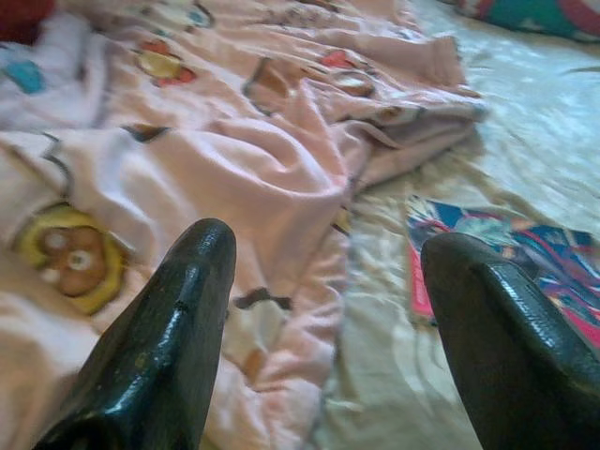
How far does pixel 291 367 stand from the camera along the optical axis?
25.9 cm

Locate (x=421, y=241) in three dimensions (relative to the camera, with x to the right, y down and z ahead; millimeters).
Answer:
(118, 19, 372)

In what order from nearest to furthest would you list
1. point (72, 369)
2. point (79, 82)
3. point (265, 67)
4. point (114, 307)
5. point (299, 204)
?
point (72, 369) → point (114, 307) → point (299, 204) → point (79, 82) → point (265, 67)

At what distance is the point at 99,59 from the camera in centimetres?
50.4

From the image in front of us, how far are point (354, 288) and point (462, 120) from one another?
1.017 ft

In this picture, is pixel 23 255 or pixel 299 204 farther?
pixel 299 204

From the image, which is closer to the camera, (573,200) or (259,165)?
(259,165)

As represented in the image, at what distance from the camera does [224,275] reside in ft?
0.297

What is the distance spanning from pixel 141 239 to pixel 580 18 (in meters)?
1.111

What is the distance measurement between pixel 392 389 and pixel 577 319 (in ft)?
0.625

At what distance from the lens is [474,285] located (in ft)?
0.241

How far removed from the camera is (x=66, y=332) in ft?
0.749

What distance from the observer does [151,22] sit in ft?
2.031

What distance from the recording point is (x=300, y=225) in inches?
11.90

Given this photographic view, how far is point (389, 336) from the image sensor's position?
30.4cm

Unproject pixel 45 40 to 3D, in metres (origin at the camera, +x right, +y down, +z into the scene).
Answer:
(-0.308, -0.218, 0.456)

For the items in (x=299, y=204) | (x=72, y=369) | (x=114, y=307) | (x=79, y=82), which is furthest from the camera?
(x=79, y=82)

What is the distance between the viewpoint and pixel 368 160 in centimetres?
43.1

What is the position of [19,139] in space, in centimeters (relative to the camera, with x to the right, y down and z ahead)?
(-18.8, -5.5, 25.2)

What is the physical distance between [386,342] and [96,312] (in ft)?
0.692

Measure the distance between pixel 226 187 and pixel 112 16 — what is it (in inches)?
21.09

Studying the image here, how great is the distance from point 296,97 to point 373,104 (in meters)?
0.088
